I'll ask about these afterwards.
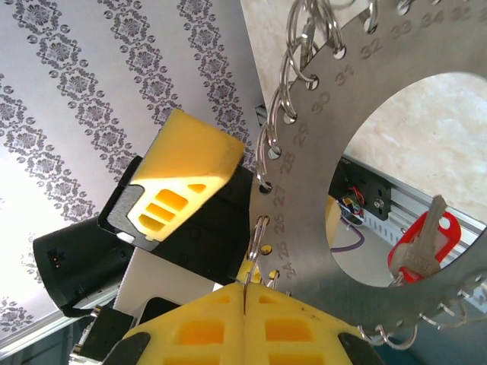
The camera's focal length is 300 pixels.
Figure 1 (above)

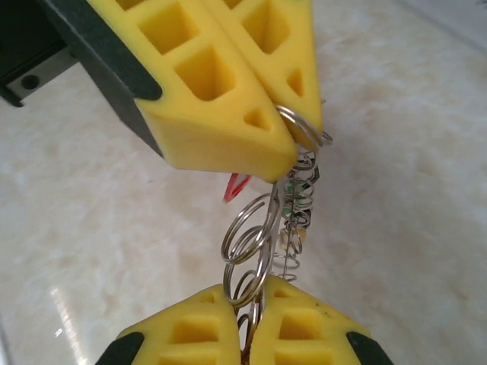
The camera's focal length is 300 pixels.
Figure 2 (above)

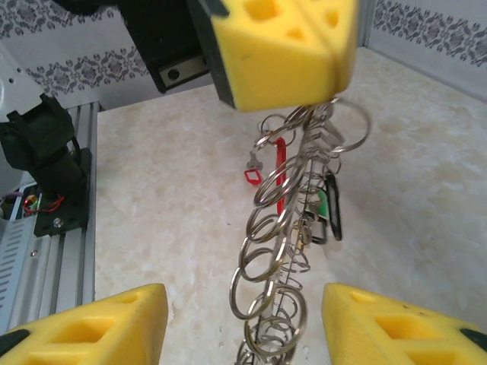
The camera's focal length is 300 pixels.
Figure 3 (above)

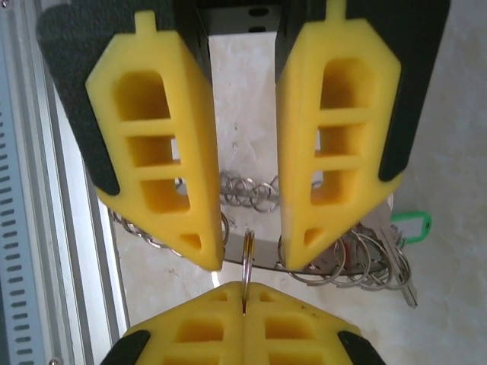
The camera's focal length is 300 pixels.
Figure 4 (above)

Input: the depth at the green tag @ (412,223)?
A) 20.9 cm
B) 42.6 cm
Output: A)
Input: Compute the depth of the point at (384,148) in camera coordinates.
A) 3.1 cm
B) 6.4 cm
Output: B)
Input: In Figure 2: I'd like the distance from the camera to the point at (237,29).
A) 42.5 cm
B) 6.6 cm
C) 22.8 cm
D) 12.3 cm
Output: B)
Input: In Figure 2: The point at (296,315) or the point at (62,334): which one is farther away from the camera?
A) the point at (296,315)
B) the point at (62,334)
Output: B)
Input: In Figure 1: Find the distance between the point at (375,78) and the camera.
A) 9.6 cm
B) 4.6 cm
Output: A)
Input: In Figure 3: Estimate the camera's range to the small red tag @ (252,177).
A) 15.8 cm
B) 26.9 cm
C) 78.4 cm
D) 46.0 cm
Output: D)
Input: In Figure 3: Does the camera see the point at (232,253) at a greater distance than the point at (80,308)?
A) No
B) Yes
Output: B)
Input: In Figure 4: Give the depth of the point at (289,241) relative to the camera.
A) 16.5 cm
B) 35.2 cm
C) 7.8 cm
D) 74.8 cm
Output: C)
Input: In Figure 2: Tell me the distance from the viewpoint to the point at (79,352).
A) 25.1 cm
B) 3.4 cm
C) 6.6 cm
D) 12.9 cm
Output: A)
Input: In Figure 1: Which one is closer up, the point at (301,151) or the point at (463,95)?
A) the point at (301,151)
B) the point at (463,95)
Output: A)
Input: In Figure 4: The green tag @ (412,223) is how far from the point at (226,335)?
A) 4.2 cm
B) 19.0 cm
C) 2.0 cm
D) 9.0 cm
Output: B)
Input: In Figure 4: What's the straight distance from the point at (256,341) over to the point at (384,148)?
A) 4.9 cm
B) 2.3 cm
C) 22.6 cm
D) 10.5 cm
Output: A)
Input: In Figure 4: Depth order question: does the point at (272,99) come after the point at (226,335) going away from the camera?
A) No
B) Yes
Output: B)
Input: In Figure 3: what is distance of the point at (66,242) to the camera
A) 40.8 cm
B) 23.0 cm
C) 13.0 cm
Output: A)
